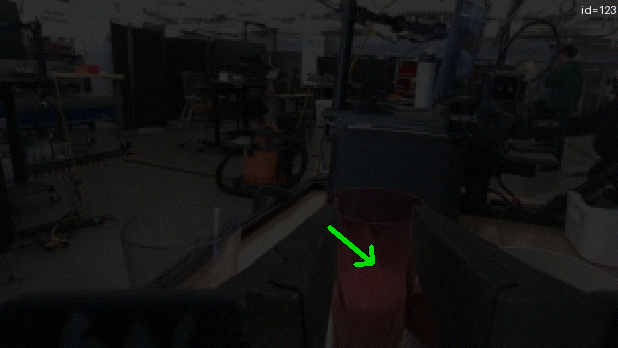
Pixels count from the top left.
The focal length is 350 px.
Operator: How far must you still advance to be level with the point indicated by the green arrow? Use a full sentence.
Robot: Depth-wise, along the approach, the point indicated by the green arrow lies in front of the fingers by 13.0 cm.
